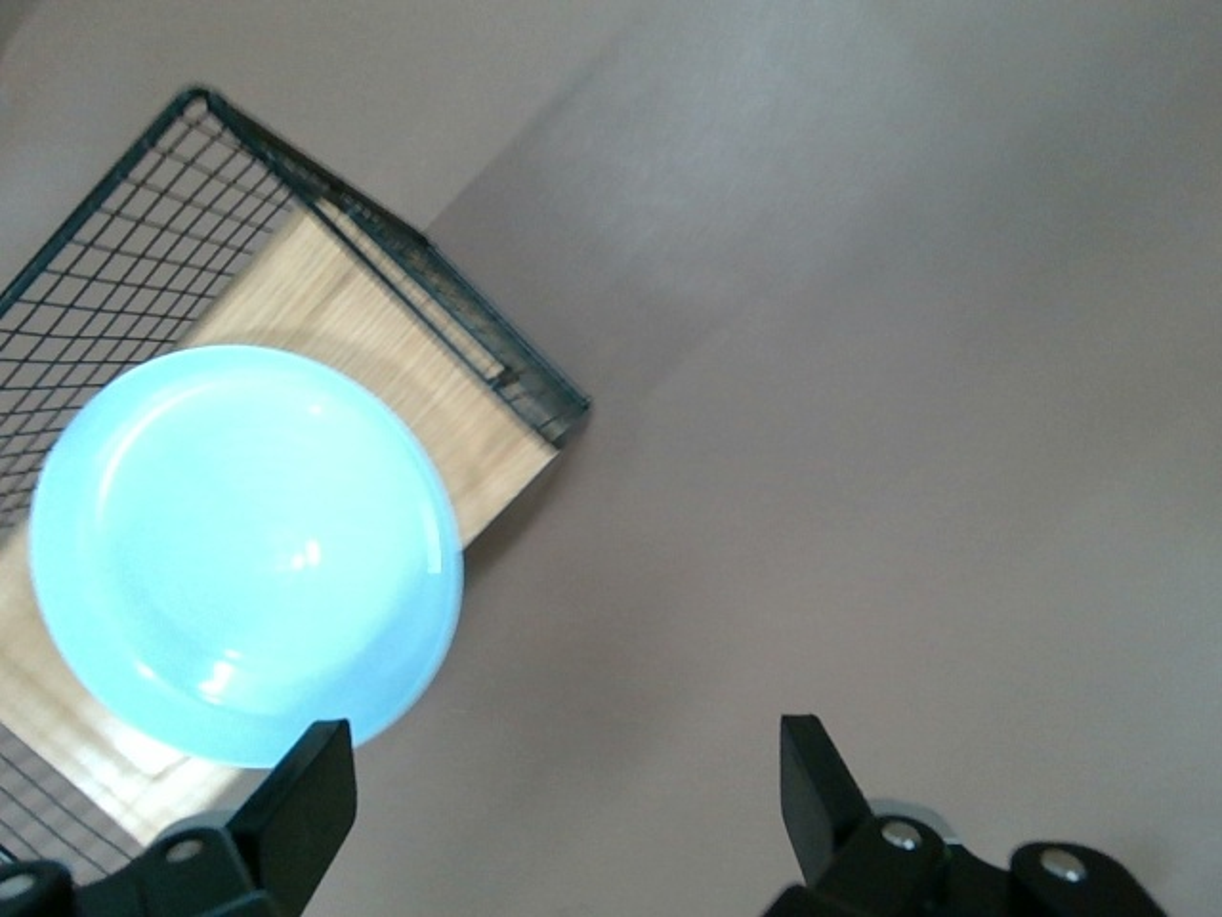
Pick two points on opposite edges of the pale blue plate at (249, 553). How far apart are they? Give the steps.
Physical size ~ 18.4 cm
Edge pixels: (41, 604), (448, 502)
Size in pixels = sqrt((448 - 41)**2 + (604 - 502)**2) = 420 px
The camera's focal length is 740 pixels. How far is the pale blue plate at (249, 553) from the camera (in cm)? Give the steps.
Depth = focal length * physical size / size in pixels = 740 * 18.4 / 420 = 32.4 cm
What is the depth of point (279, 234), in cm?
31.1
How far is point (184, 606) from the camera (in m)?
0.331
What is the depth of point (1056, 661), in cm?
49.8
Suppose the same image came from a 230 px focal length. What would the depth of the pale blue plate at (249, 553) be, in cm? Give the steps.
Depth = focal length * physical size / size in pixels = 230 * 18.4 / 420 = 10.1 cm
